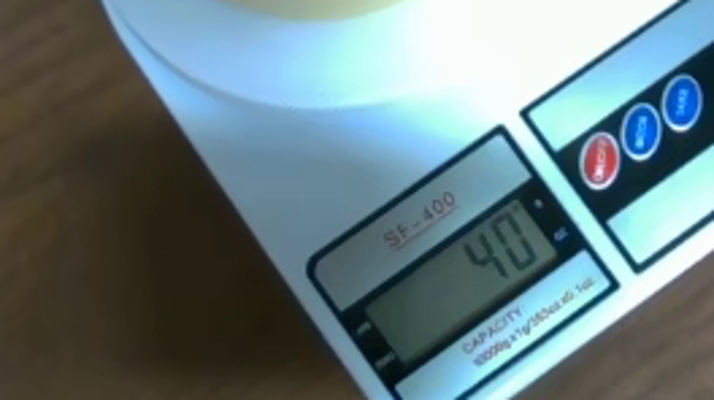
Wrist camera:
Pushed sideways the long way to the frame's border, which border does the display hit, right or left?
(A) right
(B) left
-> (B)
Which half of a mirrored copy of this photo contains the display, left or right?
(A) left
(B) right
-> (A)
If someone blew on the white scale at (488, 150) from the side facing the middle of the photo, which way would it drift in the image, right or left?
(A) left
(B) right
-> (B)
